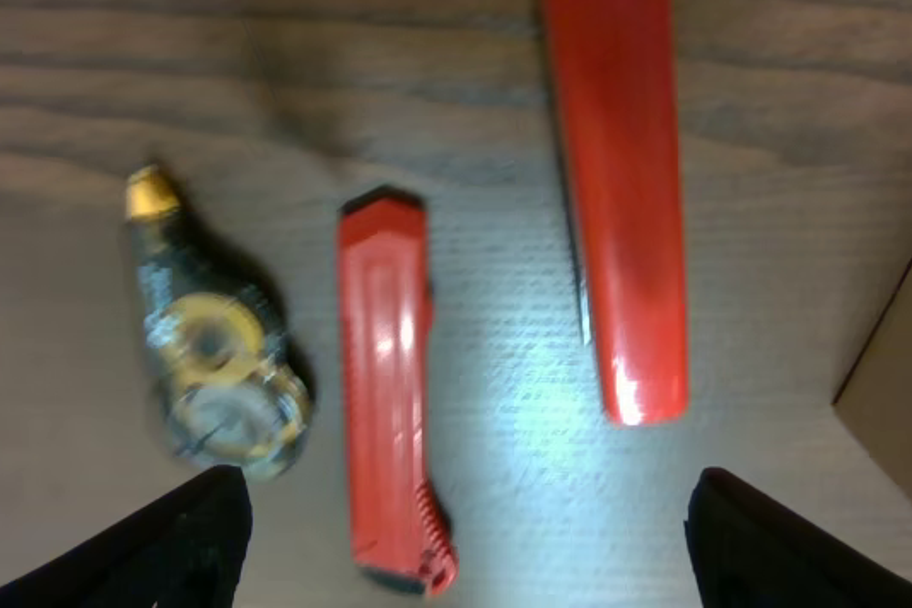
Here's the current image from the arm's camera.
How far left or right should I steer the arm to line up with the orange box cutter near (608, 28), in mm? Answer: 28 mm right
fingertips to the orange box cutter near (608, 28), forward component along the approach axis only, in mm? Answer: 42 mm
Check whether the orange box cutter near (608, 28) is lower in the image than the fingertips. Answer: no
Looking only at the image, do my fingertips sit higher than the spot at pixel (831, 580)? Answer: yes
